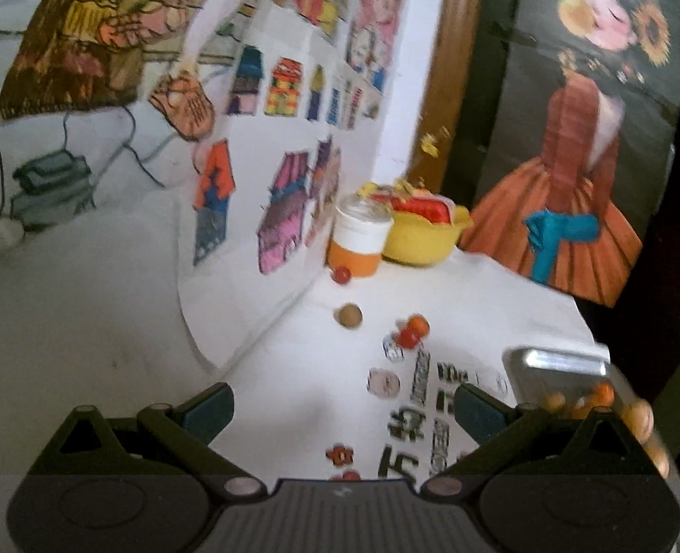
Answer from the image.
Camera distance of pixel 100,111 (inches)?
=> ~4.3 inches
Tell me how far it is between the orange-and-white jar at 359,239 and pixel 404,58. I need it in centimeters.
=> ~43.7 centimeters
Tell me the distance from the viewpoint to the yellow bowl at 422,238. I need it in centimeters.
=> ~54.1 centimeters
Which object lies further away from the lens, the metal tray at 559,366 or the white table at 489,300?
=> The white table
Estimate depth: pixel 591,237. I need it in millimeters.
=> ~830 millimeters
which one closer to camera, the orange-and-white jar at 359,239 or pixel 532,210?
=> The orange-and-white jar at 359,239
